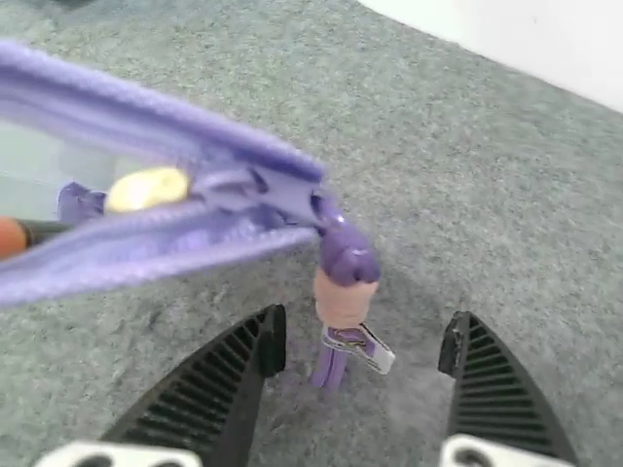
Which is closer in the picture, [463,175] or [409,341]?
[409,341]

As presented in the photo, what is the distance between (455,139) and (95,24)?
1.028 feet

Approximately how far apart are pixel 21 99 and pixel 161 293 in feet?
0.633

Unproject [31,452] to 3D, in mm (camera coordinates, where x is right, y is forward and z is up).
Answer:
(-136, 205, -103)

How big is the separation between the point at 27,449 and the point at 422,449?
18.8 cm

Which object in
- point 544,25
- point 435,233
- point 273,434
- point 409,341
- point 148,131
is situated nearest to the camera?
point 148,131

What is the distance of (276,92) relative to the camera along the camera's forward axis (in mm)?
336

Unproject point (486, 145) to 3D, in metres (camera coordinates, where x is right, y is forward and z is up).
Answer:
(0.118, 0.315, 0.064)

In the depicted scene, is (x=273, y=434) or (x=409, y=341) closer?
(x=273, y=434)

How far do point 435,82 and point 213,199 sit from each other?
316 millimetres

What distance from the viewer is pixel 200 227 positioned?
0.238 ft

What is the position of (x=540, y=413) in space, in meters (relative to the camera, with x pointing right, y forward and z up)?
(0.042, 0.084, -0.034)

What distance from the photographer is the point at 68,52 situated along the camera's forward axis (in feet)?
1.161

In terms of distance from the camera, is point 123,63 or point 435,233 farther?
point 123,63

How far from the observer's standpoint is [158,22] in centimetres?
37.7

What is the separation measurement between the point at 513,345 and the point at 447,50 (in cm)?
25.0

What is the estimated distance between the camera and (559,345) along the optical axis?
0.240 metres

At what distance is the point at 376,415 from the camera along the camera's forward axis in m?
0.218

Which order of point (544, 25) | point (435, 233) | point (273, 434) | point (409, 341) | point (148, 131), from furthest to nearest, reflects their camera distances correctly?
1. point (544, 25)
2. point (435, 233)
3. point (409, 341)
4. point (273, 434)
5. point (148, 131)

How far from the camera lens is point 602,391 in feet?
0.748

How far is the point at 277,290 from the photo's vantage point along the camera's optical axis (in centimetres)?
25.2

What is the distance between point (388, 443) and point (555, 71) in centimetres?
30.2

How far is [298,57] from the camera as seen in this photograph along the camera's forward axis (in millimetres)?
358
